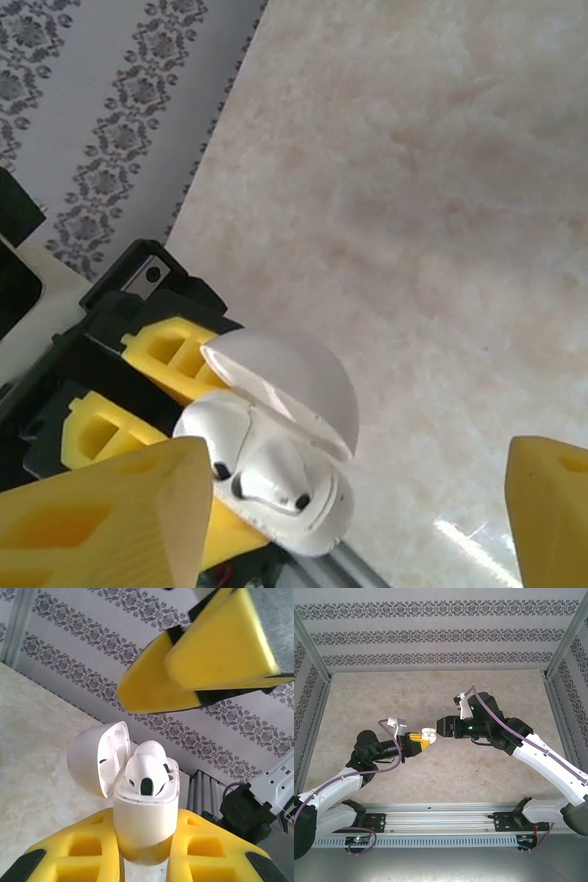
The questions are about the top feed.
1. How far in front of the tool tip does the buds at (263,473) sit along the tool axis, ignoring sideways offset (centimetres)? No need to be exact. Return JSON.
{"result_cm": 2}
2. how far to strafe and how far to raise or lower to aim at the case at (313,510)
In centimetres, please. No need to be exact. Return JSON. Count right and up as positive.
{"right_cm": -1, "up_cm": -3}
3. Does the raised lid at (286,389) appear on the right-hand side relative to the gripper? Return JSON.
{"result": false}
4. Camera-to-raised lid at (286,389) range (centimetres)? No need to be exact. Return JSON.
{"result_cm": 12}
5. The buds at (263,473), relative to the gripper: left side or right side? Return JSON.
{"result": "left"}
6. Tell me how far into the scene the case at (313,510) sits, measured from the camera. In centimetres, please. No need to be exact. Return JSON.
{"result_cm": 12}
